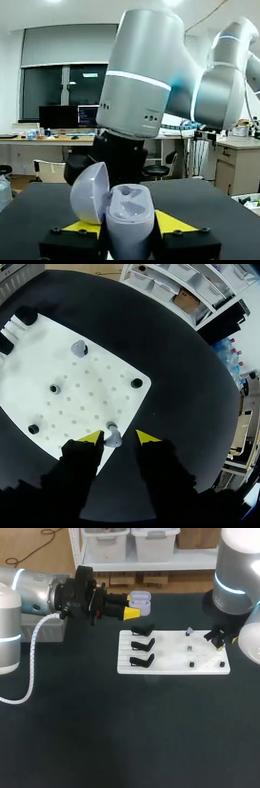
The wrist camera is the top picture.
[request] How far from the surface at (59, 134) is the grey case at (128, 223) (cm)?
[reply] around 270.6 centimetres
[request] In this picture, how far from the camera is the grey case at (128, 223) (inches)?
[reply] around 3.7 inches
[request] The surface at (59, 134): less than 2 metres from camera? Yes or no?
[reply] no
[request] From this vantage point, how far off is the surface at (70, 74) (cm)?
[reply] around 303.2 centimetres
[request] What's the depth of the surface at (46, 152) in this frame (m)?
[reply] around 2.881 metres
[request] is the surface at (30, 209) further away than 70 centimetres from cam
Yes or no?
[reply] no
